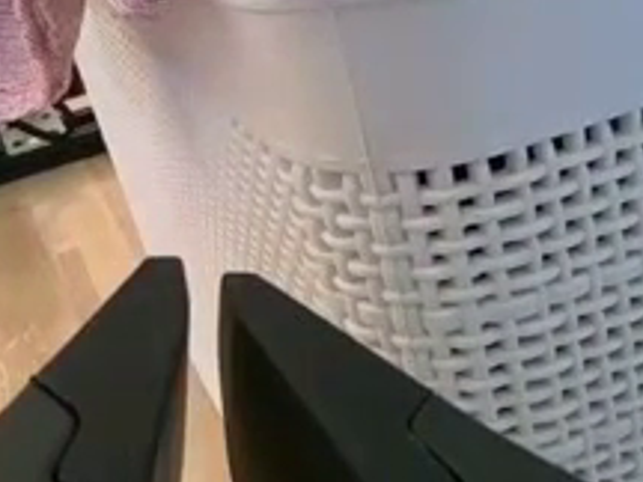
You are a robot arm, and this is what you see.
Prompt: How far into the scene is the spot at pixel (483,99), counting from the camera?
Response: about 125 mm

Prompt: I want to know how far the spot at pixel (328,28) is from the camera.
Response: about 118 mm

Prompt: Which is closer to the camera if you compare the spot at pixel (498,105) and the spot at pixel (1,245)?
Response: the spot at pixel (498,105)

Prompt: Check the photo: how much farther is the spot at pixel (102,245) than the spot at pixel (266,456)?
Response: about 511 mm

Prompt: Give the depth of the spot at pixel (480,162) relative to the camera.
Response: about 129 mm

